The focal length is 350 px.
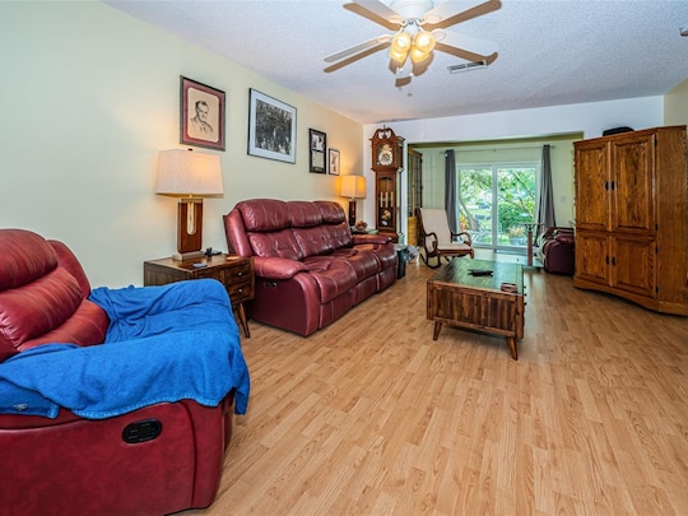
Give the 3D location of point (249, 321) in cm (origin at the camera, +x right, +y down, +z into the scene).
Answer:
(-87, 58, 321)

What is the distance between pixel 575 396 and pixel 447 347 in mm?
857

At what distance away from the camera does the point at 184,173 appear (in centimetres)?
245

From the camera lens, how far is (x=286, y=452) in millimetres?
1534

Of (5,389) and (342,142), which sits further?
(342,142)

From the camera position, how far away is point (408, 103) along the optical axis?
180 inches

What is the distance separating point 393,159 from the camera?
5458 mm

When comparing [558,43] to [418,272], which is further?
[418,272]

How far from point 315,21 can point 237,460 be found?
107 inches

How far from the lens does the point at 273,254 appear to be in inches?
129

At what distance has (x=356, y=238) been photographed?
471 cm

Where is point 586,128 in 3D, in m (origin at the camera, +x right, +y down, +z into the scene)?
(3.13, -1.68, 4.61)

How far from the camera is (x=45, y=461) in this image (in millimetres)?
997

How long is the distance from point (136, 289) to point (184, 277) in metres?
0.38

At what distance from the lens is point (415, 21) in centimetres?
205

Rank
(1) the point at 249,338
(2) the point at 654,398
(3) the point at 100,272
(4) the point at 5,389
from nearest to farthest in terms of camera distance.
(4) the point at 5,389 → (2) the point at 654,398 → (3) the point at 100,272 → (1) the point at 249,338

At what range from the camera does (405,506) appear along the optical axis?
4.17ft

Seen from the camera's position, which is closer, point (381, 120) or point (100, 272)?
point (100, 272)

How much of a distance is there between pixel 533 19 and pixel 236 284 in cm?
285

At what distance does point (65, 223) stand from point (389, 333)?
7.90 ft

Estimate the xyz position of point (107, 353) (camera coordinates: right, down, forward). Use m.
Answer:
(-0.71, 0.28, 1.04)

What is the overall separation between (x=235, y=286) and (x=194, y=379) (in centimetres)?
167

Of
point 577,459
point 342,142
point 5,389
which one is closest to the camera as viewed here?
point 5,389
